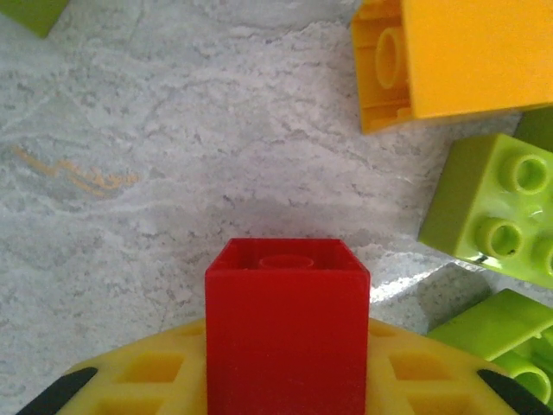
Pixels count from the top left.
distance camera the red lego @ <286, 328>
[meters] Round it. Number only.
0.06
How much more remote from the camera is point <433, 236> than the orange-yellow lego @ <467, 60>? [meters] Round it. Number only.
0.03
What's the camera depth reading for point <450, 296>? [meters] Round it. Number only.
0.10
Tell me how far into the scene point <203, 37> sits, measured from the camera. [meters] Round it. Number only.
0.09
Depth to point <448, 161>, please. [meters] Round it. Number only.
0.10
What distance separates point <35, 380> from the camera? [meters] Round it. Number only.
0.10
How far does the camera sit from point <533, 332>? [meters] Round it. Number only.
0.08
